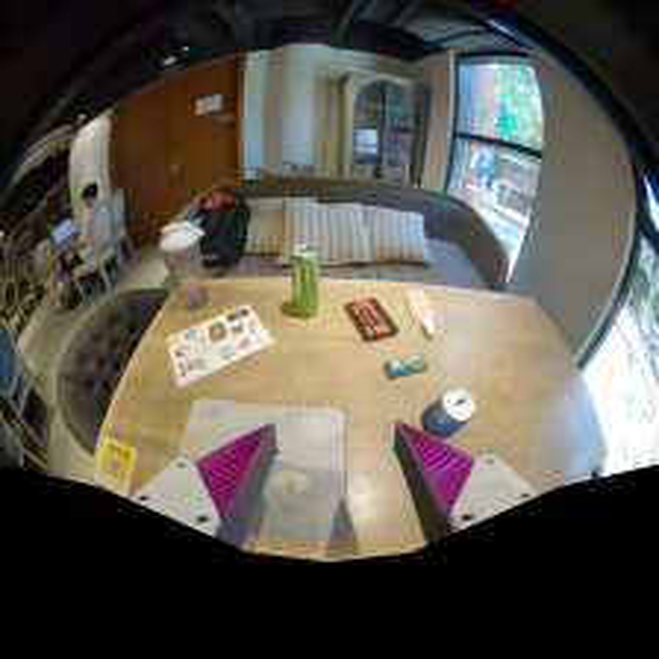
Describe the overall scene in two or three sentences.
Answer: A gripper reaches over a tabletop with an assortment of small items on it, in what looks like a café or lounge. Behind it is a sofa with striped cushions, and daylight comes in through windows on the right. Someone is sitting in the background on the left.
Please tell me whether the grey sofa at pixel (x=454, y=216) or the point at pixel (x=301, y=280) is farther from the camera. Answer in a sentence.
Answer: The grey sofa is further away.
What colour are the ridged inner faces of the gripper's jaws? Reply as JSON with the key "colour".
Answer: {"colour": "magenta"}
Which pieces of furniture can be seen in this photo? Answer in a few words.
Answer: Table, sofa, chairs, cabinet
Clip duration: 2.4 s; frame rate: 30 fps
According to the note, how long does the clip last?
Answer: The clip lasts 2.4 seconds.
Give me the range from the camera to the point at pixel (x=372, y=316). Measure in millimetres. Answer in a sentence.
Answer: The camera is 554 millimetres from the point at pixel (x=372, y=316).
